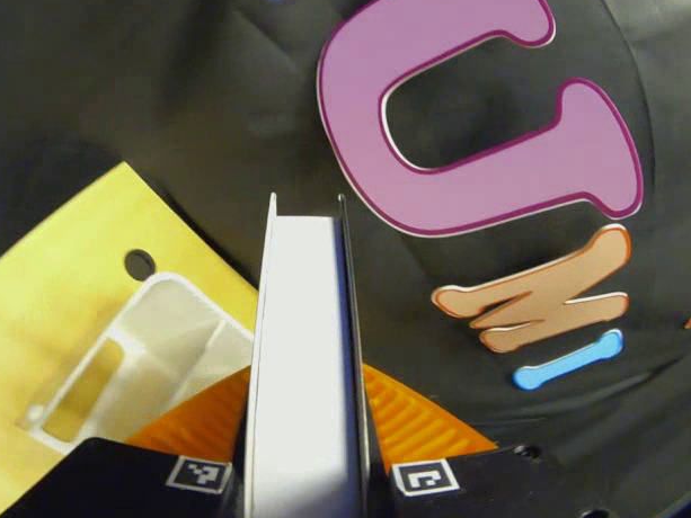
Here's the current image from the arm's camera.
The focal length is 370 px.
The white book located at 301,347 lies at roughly 12.5 centimetres from the camera.
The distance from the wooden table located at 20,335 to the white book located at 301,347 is 34.8 centimetres.
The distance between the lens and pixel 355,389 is 11.4 centimetres.
